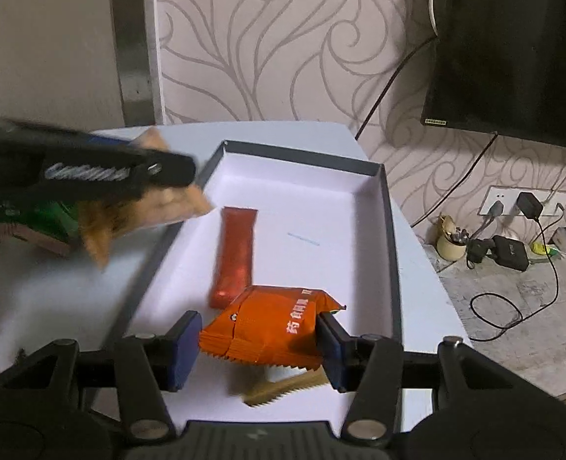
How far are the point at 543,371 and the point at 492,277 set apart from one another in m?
0.279

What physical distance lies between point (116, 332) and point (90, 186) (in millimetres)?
127

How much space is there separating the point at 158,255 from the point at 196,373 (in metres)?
0.090

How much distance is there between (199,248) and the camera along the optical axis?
0.307 metres

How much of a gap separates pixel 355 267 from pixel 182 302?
5.68 inches

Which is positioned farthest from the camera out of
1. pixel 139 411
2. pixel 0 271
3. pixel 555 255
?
pixel 555 255

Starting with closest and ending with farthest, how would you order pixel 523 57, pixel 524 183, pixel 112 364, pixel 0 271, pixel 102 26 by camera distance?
pixel 112 364, pixel 0 271, pixel 102 26, pixel 523 57, pixel 524 183

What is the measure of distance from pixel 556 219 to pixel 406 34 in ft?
2.448

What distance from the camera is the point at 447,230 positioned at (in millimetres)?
814

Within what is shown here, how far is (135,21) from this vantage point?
1.440ft

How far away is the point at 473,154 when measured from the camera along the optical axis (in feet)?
2.368

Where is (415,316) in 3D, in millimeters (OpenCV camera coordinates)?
(105, 68, 272)

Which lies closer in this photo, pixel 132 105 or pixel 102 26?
pixel 102 26

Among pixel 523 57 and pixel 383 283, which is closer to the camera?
pixel 383 283

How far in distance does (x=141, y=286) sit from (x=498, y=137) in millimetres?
776

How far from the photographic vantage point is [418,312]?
27.6 cm

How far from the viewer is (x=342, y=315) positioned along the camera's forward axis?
26.8cm

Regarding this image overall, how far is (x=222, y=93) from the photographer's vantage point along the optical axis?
1.957 ft

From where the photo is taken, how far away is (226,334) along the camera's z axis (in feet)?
0.432

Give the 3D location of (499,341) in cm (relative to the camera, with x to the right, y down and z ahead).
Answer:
(47.4, 23.8, 67.6)

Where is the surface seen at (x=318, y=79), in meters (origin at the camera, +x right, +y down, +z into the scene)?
(0.064, -0.260, 0.598)

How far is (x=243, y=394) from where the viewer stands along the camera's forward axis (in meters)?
0.213

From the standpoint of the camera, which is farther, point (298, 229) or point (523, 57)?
point (523, 57)
